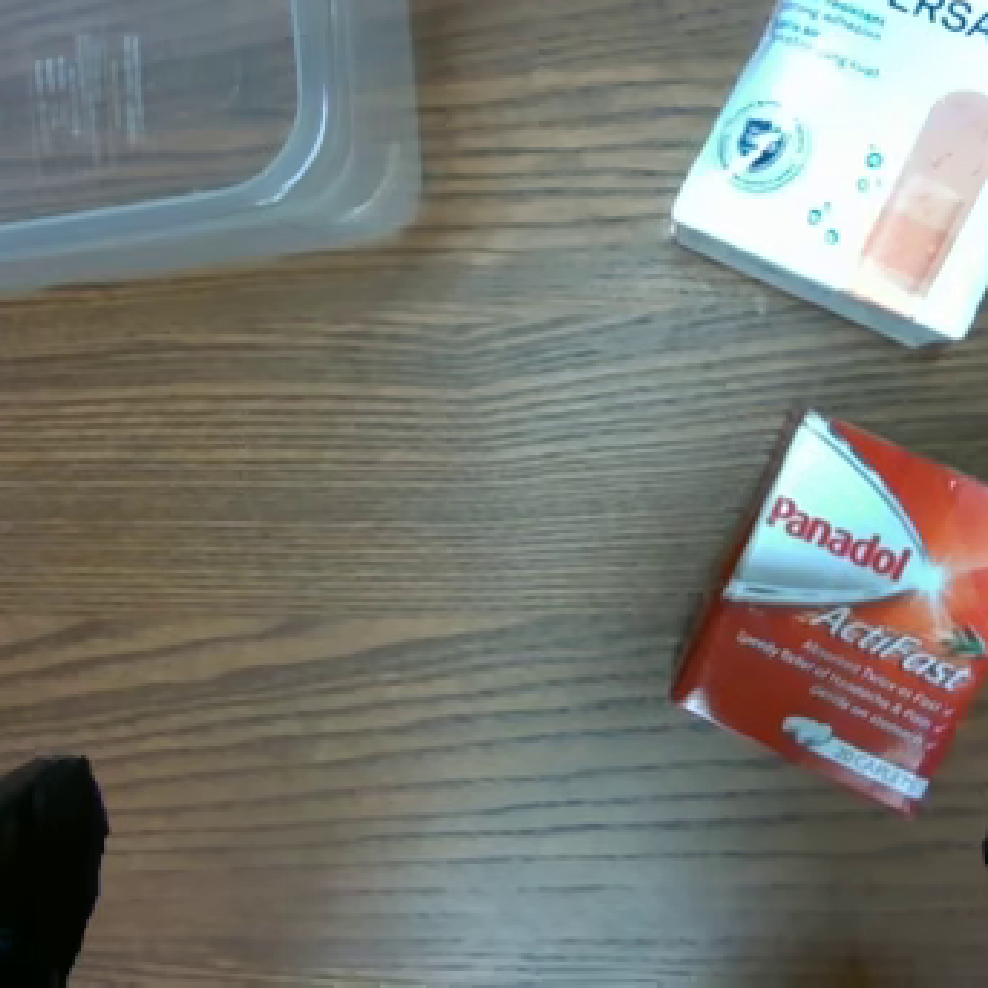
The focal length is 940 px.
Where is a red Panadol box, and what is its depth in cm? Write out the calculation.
Position in the image: (865, 609)
Opposite edges: (789, 758), (935, 461)
Size in the image = sqrt((935 - 789)**2 + (758 - 461)**2) = 331 px
Real size ~ 8.6 cm
Depth = focal length * real size / size in the image = 940 * 8.6 / 331 = 24.4 cm
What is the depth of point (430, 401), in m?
0.290
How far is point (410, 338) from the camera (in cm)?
28.9
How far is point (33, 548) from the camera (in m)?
0.321
